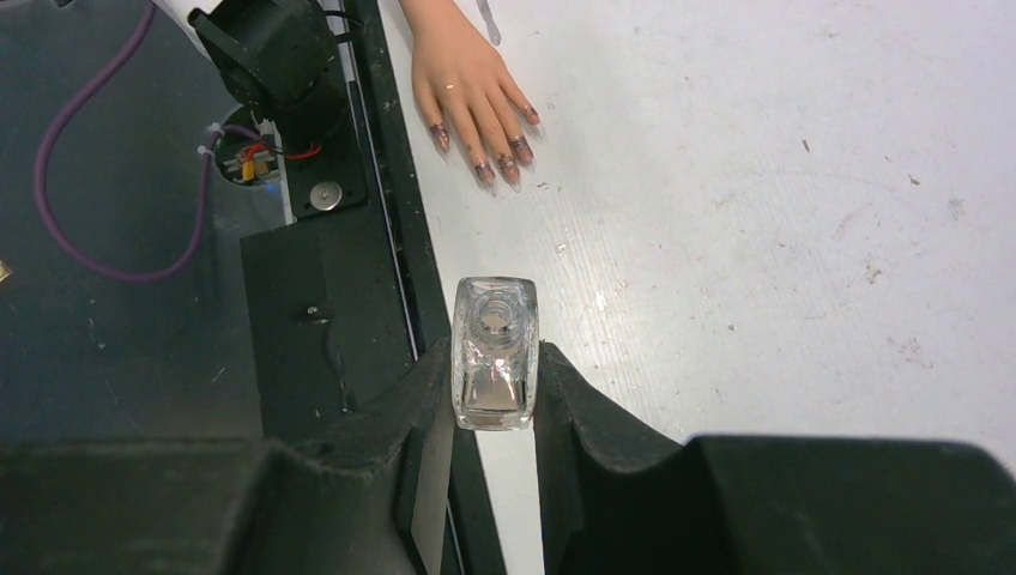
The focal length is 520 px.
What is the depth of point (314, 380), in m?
0.43
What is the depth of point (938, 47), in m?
0.48
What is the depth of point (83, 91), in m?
0.53
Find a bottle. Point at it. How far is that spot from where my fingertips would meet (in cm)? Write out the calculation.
Where the fingertips would meet: pixel (493, 350), depth ≈ 14.9 cm
Bottle: pixel (495, 320), depth ≈ 12.4 cm
Ahead = object depth - fingertip depth = 12.4 - 14.9 = -2.5 cm
Right of the fingertips ≈ 0.1 cm
Down from the fingertips ≈ -1.0 cm
Total distance = √(ahead² + right² + down²) = √((-2.5)² + 0.1² + (-1.0)²) = 2.7 cm
